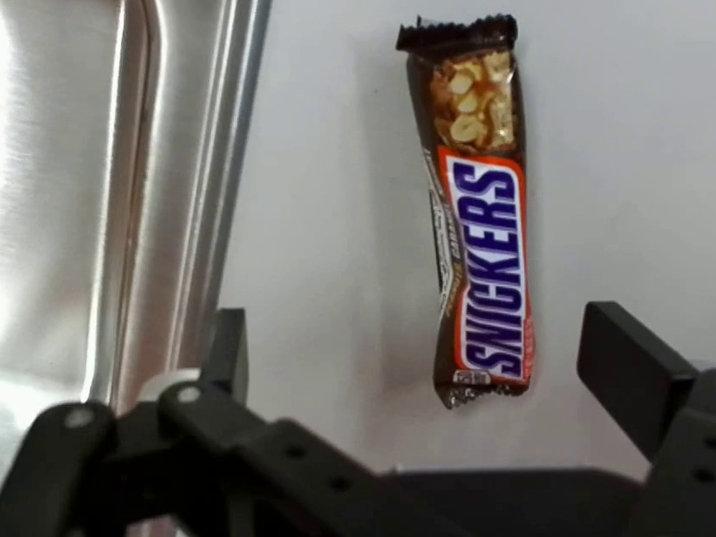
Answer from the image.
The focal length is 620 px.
The estimated depth of the point at (168, 305) from the camera is 23 cm.
Of the point at (133, 217) and the point at (414, 505), the camera is closer to the point at (414, 505).
Between the point at (630, 445) and the point at (117, 188), the one that lies farther from the camera is the point at (117, 188).
The nearer to the camera, of the point at (346, 270) and the point at (279, 2), is the point at (279, 2).
The 3D distance between the point at (279, 2) and the point at (168, 305) comes to 11 cm.
